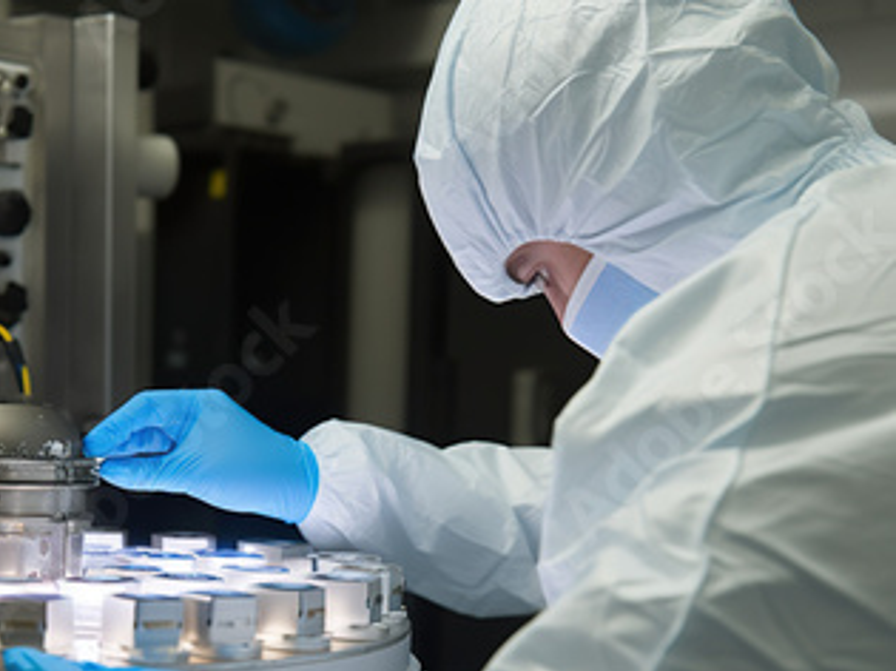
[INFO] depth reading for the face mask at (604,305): 183 centimeters
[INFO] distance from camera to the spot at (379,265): 271 centimeters
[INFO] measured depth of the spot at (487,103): 166 centimeters
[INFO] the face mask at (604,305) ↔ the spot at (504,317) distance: 74 centimeters
